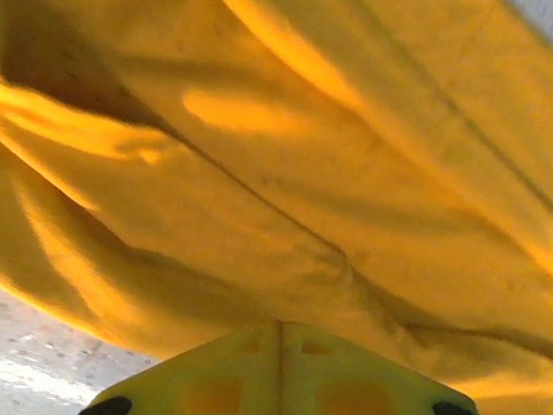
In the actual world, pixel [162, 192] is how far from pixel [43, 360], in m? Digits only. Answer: 0.080
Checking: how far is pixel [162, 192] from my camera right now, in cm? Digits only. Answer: 18.5
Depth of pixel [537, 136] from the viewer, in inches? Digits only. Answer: 9.8
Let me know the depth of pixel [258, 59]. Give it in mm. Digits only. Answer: 185
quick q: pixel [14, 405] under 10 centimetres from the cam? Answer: no
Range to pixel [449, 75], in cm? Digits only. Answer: 22.0
